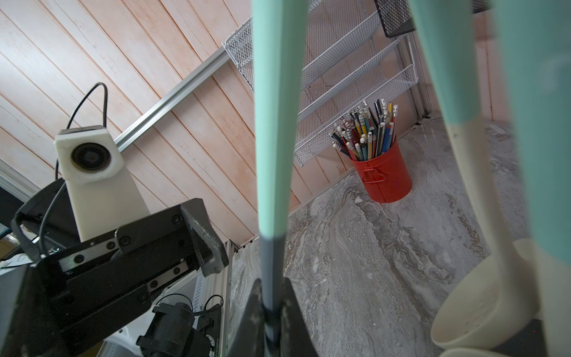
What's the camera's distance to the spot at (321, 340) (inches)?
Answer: I'd estimate 12.8 in.
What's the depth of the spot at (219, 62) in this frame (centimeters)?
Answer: Roughly 47.0 cm from the viewpoint.
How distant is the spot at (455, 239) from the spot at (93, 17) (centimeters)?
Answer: ~80.0 cm
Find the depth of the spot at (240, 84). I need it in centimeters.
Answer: The depth is 50.7 cm.
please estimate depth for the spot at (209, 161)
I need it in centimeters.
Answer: It's about 57.4 cm away.
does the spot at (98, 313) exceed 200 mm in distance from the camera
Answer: nope
